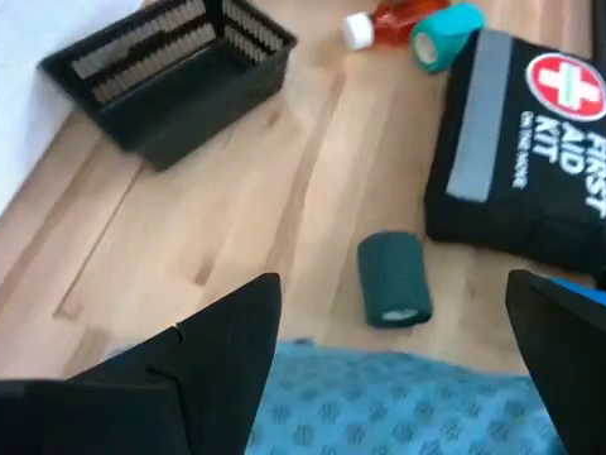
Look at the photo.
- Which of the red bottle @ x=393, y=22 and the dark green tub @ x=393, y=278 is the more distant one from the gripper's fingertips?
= red bottle
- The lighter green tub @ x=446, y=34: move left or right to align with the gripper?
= left
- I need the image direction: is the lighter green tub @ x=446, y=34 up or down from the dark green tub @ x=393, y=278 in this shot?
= up
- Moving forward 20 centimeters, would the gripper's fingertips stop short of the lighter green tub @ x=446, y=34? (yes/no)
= yes
